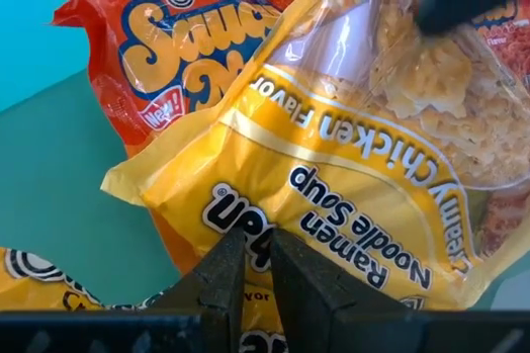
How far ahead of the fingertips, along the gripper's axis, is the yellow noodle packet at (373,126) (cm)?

0.7 cm.

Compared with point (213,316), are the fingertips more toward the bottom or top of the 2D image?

Top.

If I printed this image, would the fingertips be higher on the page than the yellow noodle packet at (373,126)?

No.

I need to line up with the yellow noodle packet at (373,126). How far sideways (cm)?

3.6 cm right.

